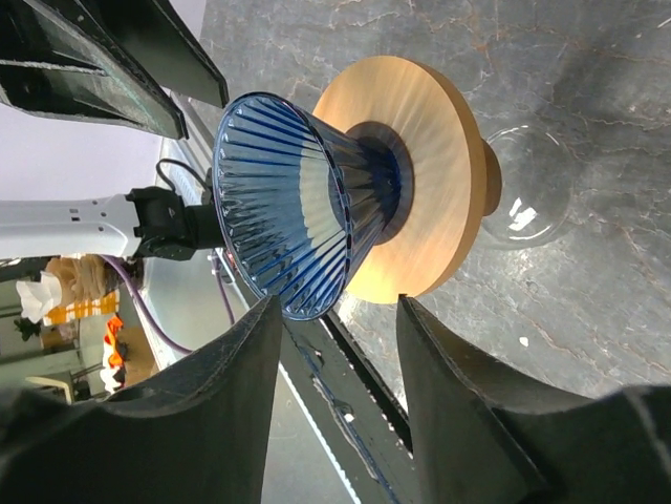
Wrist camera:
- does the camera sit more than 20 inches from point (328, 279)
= no
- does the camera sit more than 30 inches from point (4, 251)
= no
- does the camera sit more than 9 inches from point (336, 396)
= yes
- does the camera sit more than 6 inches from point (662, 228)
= yes
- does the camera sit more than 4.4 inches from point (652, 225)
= yes
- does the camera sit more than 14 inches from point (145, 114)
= no
